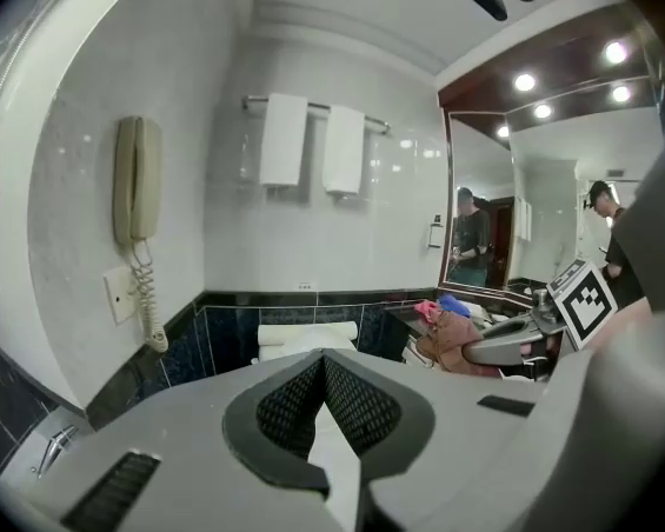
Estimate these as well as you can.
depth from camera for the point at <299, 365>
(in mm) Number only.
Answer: 90
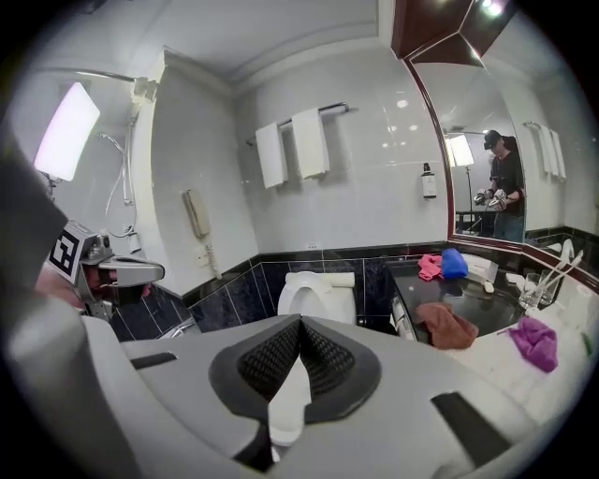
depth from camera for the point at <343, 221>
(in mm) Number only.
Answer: 725
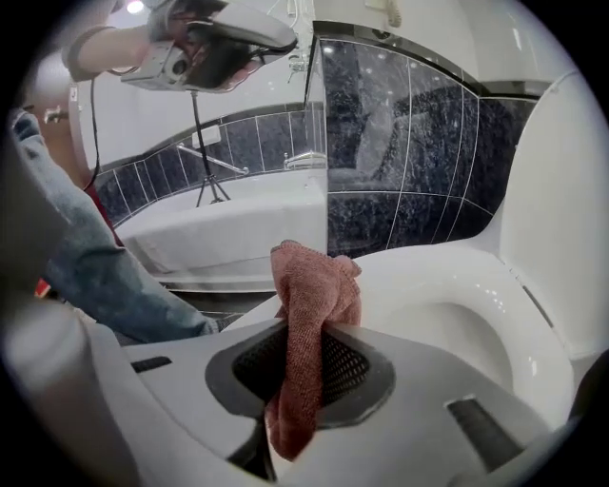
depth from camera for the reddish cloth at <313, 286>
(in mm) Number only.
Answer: 103
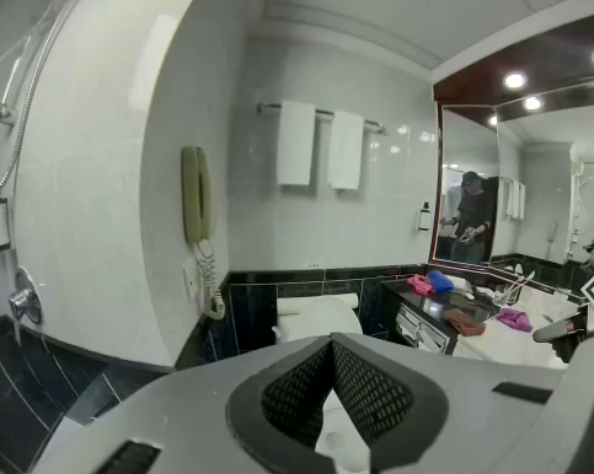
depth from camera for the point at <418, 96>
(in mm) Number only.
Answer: 823
